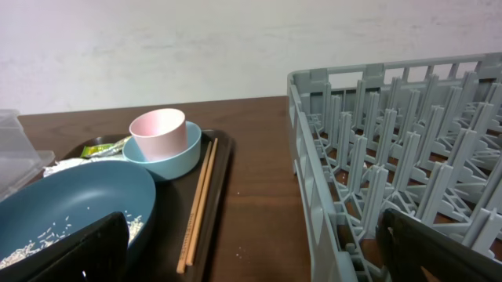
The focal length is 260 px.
- Give the horizontal offset in the image from the fingertips to the blue plate at (x=100, y=188). In cm, please.
- 20.8cm left
- Give the horizontal offset in the image from the fingertips to the light blue bowl at (x=166, y=169). In cm, please.
- 11.8cm left
- Give the horizontal offset in the image from the fingertips to the black tray at (x=154, y=267). In cm, please.
- 9.9cm left
- Give the horizontal offset in the image from the fingertips to the pale pink cup at (x=166, y=138). In cm, please.
- 11.0cm left
- Find the gripper-frame vertical offset from the pointing axis to the black tray at (x=154, y=267). In cm, please.
- 15.9cm down
- How far in front of the end effector tip, along its axis, is the pale pink cup at (x=166, y=138) in cm?
- 23.3cm
- Estimate how far from the lens the light blue bowl at (x=166, y=169) is. In cm, please.
- 36.1cm
